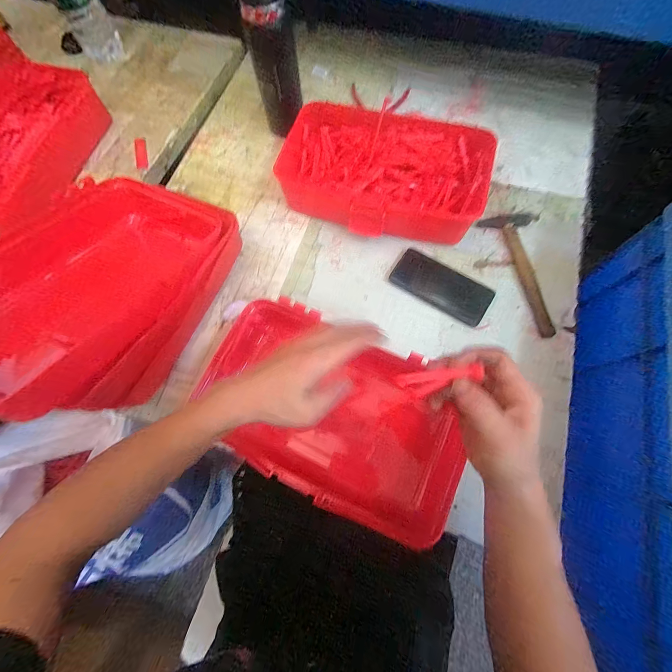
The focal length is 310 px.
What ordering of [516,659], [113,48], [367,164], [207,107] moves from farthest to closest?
1. [113,48]
2. [207,107]
3. [367,164]
4. [516,659]

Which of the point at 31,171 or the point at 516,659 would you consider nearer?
the point at 516,659

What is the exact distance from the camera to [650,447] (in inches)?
13.53

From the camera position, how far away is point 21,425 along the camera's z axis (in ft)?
1.759

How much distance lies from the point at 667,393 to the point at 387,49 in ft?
2.939

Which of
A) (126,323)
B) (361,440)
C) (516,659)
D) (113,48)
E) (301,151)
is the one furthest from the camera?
(113,48)

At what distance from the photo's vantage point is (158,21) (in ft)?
2.480

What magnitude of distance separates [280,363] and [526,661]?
0.335m

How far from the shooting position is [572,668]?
0.248 meters

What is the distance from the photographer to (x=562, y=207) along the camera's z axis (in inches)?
22.02

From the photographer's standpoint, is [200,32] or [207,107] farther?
[200,32]

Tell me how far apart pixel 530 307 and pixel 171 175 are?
0.739m

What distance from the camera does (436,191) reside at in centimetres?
53.0

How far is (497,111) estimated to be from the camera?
2.135 ft

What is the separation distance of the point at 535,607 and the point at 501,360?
225 millimetres

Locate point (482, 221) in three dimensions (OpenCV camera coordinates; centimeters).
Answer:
(27.1, -21.0, 56.3)

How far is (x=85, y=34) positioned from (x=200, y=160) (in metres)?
0.444

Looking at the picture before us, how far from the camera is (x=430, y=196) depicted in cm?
53.1

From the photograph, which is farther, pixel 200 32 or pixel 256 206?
pixel 200 32

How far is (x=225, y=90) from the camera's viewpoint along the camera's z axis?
70.2cm

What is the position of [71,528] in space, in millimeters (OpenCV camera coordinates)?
(-223, 162, 258)

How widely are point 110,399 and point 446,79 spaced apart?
0.910 meters

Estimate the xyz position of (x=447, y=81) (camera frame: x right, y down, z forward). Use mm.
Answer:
(253, -579, 694)
